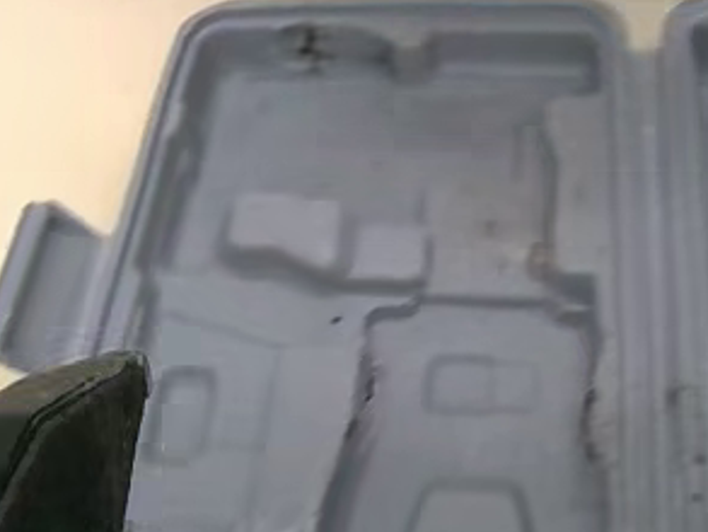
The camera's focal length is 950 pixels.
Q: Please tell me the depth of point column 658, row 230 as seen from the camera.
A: About 8.1 in
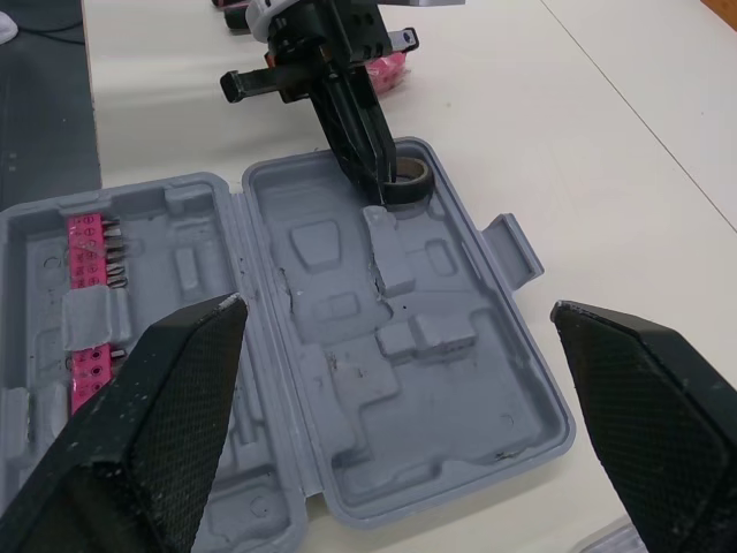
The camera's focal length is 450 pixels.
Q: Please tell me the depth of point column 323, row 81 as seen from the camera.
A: About 9.5 in
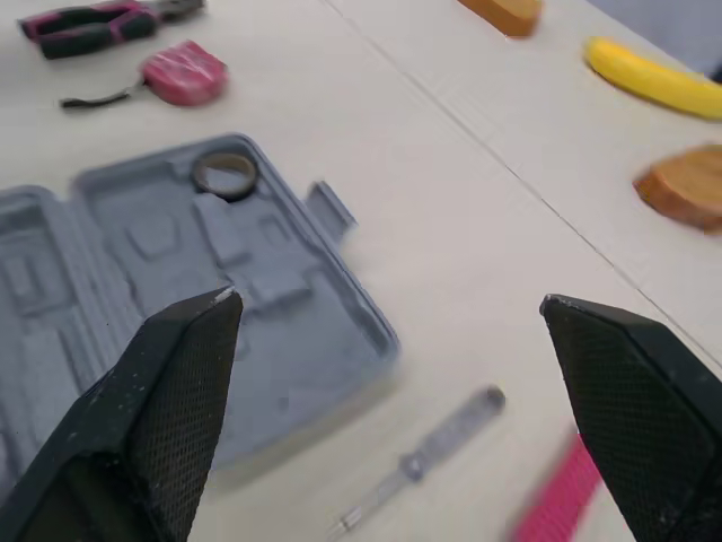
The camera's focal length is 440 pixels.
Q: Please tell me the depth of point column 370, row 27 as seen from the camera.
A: About 18.0 in
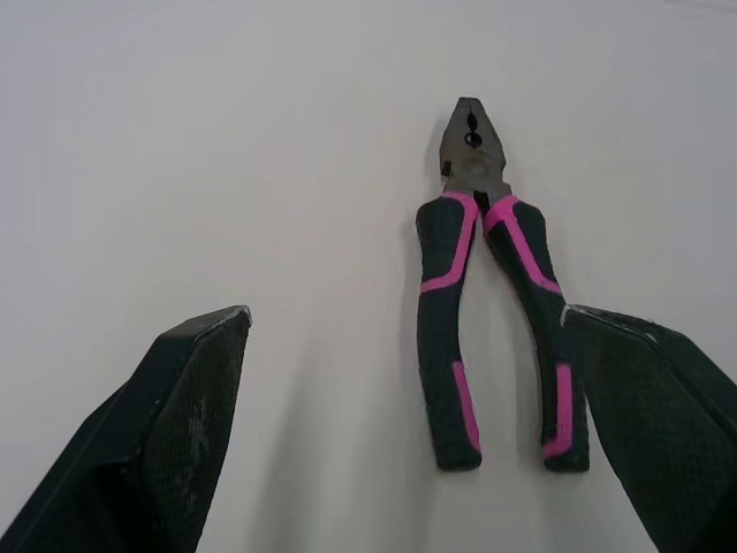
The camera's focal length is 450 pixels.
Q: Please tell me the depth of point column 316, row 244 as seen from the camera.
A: About 6.9 in
